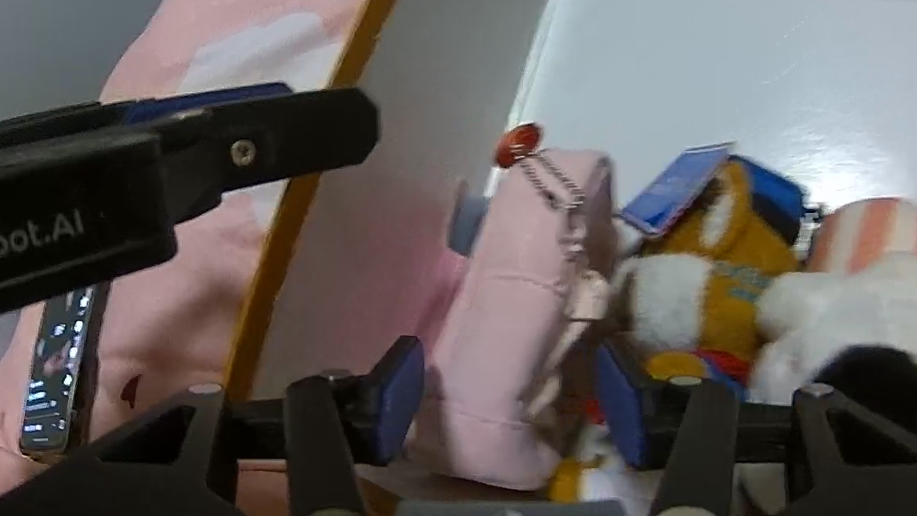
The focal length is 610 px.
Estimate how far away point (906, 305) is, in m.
0.135
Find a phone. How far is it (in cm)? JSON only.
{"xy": [66, 350], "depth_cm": 22.1}
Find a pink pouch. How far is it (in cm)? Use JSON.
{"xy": [506, 354], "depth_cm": 15.2}
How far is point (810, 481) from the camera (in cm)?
6.4
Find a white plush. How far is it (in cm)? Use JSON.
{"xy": [902, 304], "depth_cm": 13.5}
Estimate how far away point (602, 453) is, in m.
0.168
